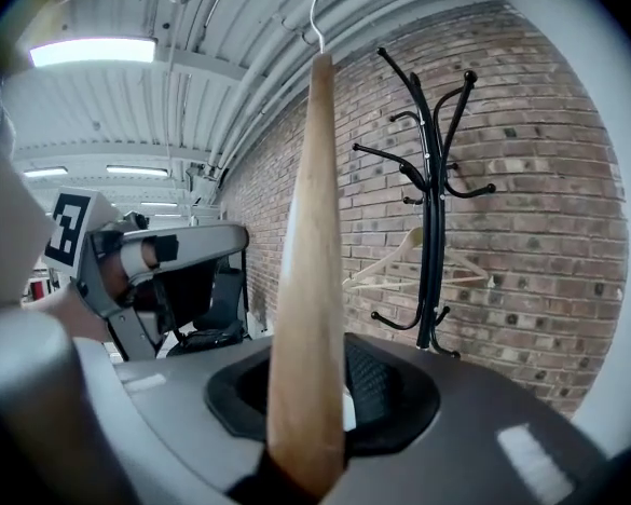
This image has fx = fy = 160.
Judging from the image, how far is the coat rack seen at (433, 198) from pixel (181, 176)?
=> 4.74 m.
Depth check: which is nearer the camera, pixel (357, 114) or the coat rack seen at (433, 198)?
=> The coat rack seen at (433, 198).
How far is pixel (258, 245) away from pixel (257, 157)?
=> 0.98 m.
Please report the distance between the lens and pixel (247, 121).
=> 1.30 m.
